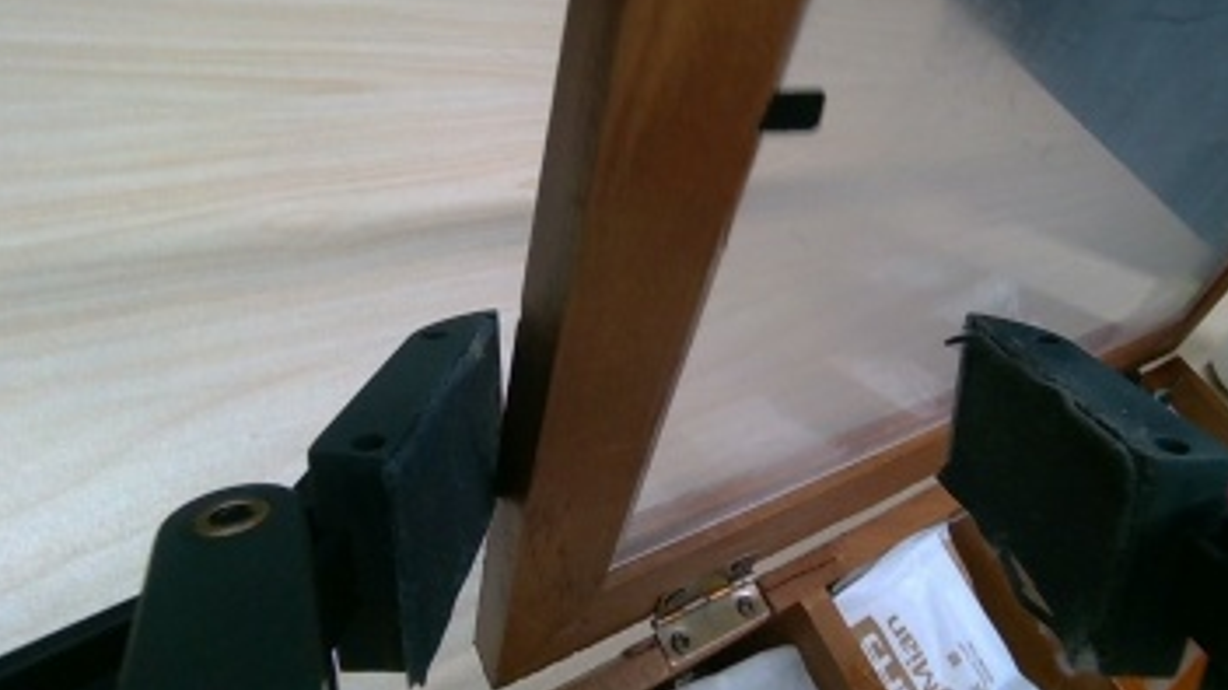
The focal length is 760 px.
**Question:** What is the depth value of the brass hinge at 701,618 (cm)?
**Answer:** 14.2 centimeters

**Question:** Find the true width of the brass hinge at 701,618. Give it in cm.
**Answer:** 1.0 centimeters

